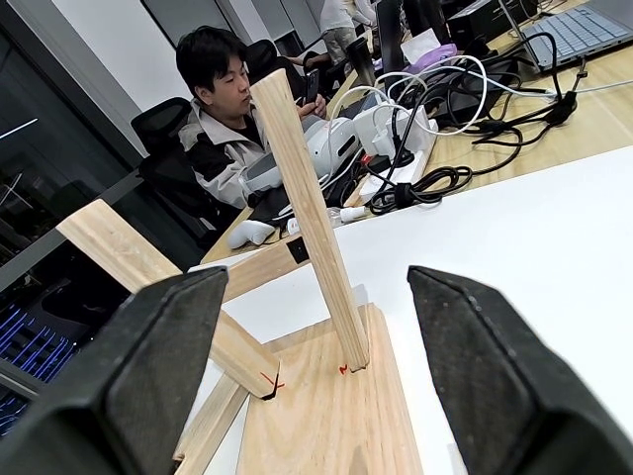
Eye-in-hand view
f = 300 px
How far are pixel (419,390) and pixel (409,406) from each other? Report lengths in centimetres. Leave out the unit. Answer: 1.5
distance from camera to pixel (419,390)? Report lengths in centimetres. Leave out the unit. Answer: 23.3
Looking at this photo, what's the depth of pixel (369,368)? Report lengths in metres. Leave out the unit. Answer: 0.240
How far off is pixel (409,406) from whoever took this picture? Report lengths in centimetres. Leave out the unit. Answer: 22.7
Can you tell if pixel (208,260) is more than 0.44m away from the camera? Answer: Yep
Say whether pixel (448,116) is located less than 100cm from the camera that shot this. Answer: Yep
